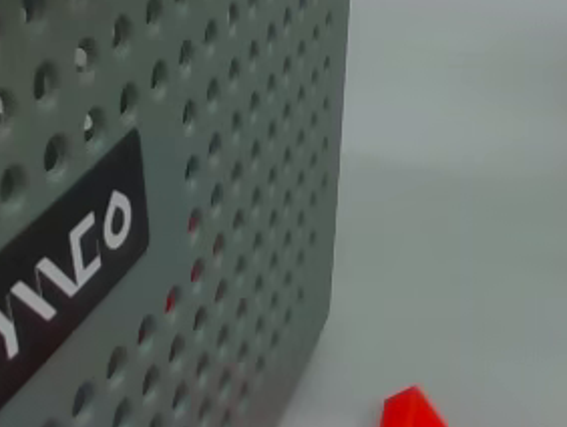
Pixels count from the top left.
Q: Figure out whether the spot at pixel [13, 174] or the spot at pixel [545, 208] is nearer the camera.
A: the spot at pixel [13, 174]
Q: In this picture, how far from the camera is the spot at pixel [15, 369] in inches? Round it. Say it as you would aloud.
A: seven inches
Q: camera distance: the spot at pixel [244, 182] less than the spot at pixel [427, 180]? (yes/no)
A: yes
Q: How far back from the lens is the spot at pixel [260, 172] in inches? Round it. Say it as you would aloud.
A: ten inches
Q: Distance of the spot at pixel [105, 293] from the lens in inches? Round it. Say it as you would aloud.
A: seven inches
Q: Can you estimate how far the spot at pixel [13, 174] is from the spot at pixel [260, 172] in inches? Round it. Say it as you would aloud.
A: four inches
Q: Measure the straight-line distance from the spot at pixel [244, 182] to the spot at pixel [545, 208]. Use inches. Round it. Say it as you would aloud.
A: eight inches
